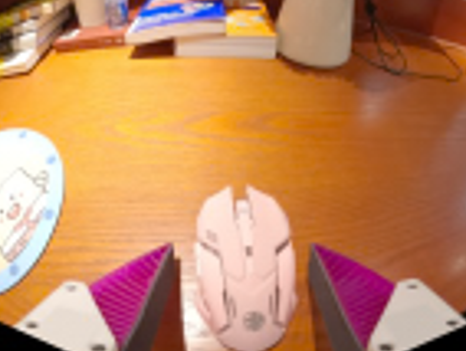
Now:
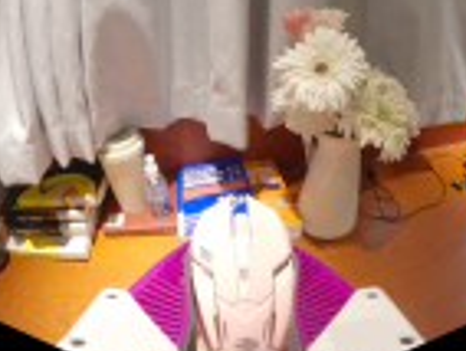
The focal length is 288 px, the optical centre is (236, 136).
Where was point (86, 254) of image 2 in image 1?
[29, 65]
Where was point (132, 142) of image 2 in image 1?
out of view
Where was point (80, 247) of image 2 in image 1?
[24, 58]
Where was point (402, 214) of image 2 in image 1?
[408, 70]
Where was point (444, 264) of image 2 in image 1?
[461, 137]
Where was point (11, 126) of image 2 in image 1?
out of view
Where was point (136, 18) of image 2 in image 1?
out of view
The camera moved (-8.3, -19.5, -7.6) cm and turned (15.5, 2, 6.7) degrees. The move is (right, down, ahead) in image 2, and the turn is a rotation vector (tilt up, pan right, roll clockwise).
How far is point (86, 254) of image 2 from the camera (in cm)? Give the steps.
Match in image 1: (29, 65)
Lens distortion: too large to triangulate
Depth by eye ≈ 44.8 cm
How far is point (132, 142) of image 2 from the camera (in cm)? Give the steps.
Match in image 1: out of view, so can't triangulate
Depth by eye ≈ 48.2 cm
